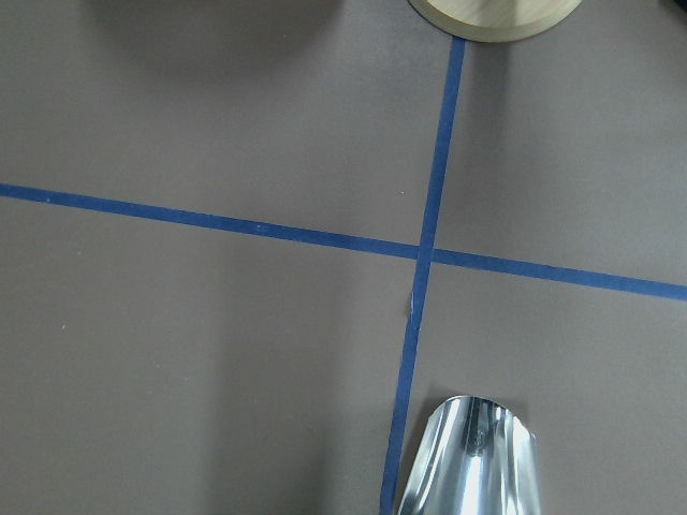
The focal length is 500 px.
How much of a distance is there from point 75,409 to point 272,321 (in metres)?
0.16

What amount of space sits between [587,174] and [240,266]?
0.26 metres

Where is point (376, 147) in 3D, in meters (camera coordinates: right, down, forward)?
(0.023, -0.079, 0.360)

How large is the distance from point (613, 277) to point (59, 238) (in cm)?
40.6

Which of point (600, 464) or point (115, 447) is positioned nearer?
point (600, 464)

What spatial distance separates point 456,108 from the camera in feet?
1.17

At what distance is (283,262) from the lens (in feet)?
1.19

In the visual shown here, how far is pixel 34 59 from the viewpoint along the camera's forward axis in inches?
15.04

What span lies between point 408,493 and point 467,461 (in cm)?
4.5

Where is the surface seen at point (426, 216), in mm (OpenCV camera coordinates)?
(59, -29, 356)

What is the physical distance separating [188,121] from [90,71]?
88mm

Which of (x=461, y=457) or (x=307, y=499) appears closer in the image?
(x=461, y=457)

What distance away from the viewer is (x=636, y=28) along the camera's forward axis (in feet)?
1.15

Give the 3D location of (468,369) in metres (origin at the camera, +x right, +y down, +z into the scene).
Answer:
(0.087, 0.080, 0.351)

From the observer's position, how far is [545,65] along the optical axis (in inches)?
13.93

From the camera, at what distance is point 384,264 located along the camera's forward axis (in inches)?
14.07

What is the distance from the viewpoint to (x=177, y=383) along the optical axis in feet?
1.20

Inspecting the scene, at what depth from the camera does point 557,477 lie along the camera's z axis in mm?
344

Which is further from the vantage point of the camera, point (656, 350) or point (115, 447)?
point (115, 447)

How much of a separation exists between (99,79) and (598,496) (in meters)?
0.47

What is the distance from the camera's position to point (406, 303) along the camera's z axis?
355mm
